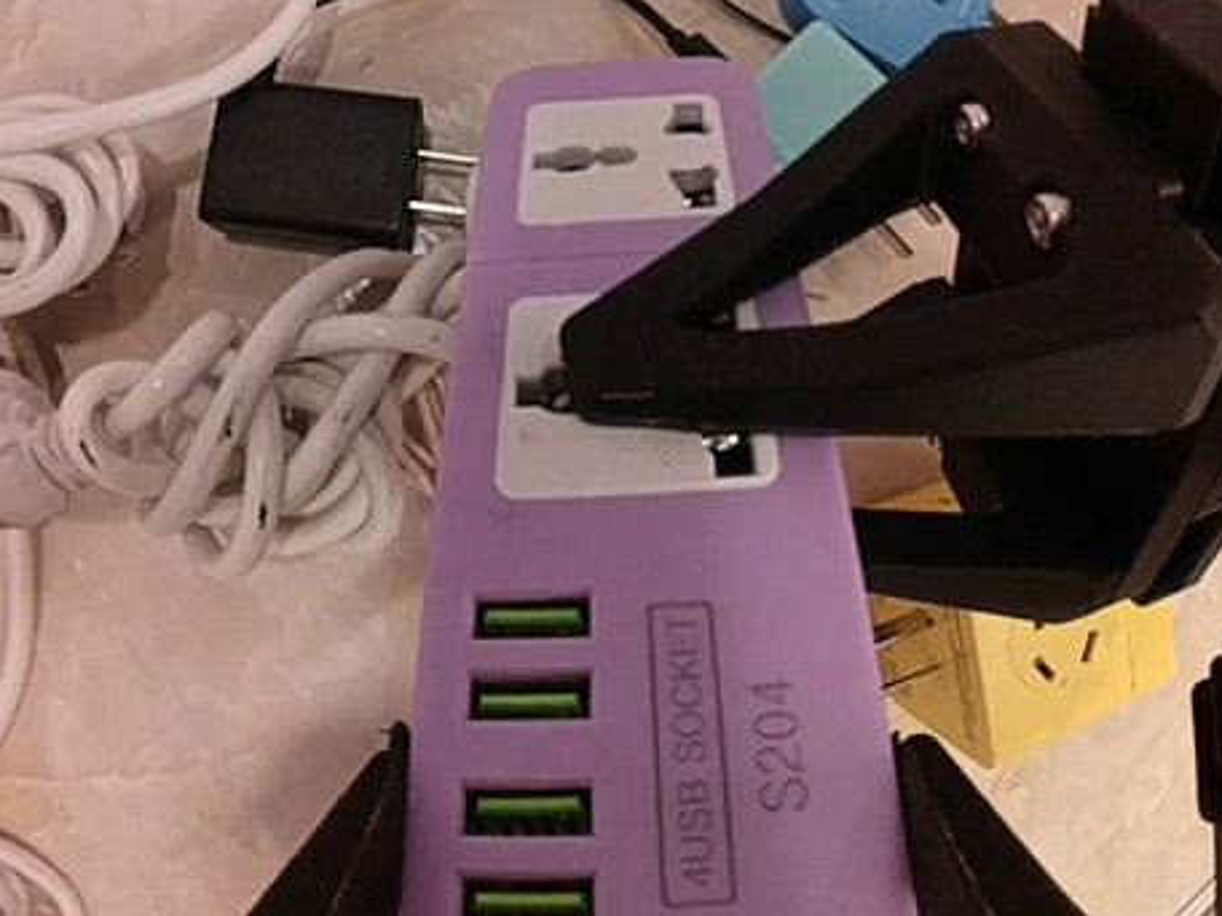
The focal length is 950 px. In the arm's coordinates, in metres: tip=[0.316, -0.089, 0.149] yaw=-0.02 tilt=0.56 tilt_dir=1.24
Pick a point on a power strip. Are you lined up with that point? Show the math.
Power strip: at (617, 601)
Spot straight below the gripper: (652, 788)
Error right in the picture ~ -0.003 m
Error up in the picture ~ 0.022 m
Picture right, in the arm's axes = (cos(yaw), sin(yaw)) = (cos(-0.02), sin(-0.02)) = (1.000, -0.020)
Picture up, in the arm's axes = (-sin(yaw), cos(yaw)) = (0.020, 1.000)
Move = error right * picture right + error up * picture up = -0.003 * (1.000, -0.020) + 0.022 * (0.020, 1.000) = (-0.003, 0.022) m
Target = tip + move = (0.316, -0.089) + (-0.003, 0.022) = (0.313, -0.067) m
Distance to move = sqrt((-0.003)**2 + 0.022**2) = 0.022 m
Lined up (within 0.02 m)? 0.022 >= 0.02, so no
